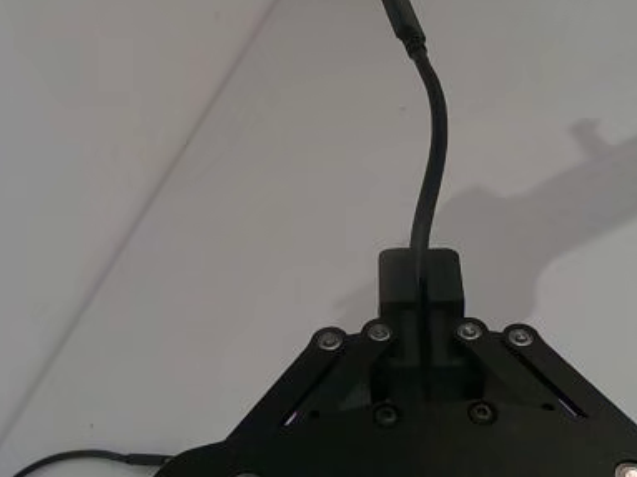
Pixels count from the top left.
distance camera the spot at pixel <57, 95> 62.6 cm.
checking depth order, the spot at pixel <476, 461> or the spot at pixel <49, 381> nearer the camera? The spot at pixel <476, 461>.
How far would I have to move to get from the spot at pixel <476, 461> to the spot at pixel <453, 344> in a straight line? 4.4 cm.
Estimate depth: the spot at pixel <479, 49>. 50.6 cm.
